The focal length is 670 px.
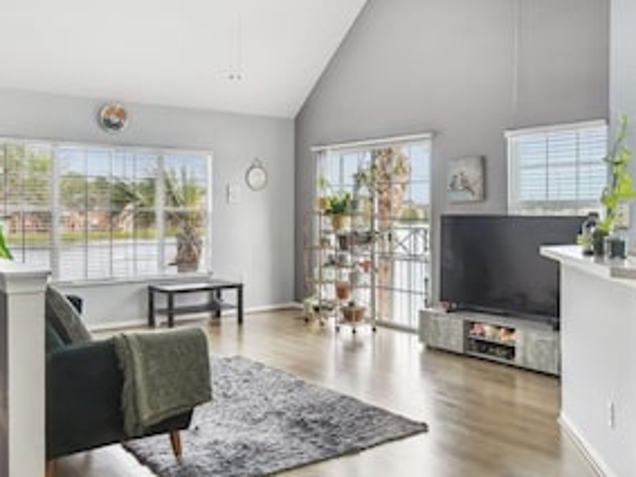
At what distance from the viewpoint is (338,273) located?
7625mm

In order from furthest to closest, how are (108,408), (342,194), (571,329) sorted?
1. (342,194)
2. (571,329)
3. (108,408)

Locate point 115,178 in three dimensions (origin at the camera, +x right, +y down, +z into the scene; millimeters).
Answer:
(-2311, -689, 7591)

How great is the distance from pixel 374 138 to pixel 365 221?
3.15ft

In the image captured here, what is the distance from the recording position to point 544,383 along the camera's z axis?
17.4ft

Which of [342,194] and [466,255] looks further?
[342,194]

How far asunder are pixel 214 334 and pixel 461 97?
11.6 feet

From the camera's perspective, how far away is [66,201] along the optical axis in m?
7.24

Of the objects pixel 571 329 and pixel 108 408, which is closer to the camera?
pixel 108 408

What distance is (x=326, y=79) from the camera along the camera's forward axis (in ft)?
27.3

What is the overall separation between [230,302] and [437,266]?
2858 mm

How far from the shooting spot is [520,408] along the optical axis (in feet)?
15.3

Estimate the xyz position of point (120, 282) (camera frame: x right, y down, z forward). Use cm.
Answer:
(-224, 48, 760)

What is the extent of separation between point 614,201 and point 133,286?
18.8 feet

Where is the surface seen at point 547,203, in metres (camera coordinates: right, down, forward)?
(1.99, -0.32, 5.92)

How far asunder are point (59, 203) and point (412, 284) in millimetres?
3908

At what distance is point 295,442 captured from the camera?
395 centimetres

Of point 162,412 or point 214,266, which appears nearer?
point 162,412

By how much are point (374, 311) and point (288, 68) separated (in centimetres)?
304

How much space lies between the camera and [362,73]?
7.77 metres

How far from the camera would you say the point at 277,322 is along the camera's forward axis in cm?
788

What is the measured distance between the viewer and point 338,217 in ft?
24.5

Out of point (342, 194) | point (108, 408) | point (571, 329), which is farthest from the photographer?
point (342, 194)
